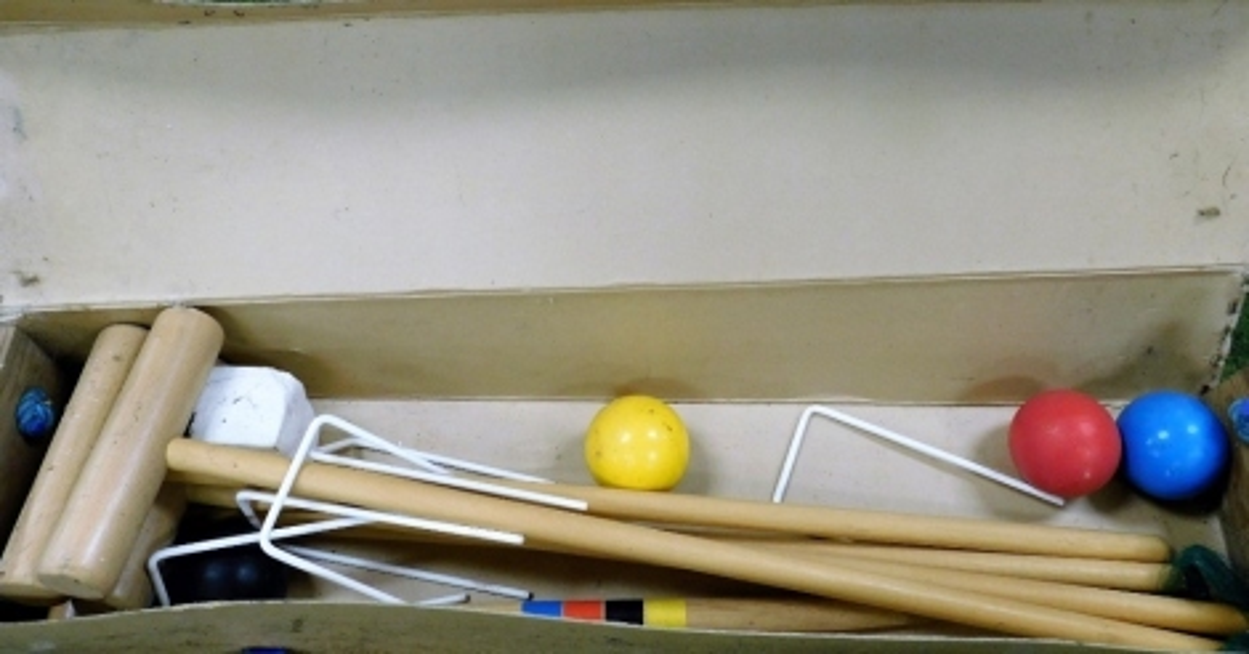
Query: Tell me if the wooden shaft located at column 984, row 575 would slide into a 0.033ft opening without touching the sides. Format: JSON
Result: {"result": false}
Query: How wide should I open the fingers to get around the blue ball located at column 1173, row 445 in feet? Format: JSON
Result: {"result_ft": 0.3}
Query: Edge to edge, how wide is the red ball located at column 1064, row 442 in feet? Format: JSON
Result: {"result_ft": 0.3}
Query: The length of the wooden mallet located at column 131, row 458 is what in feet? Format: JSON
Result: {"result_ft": 0.7}
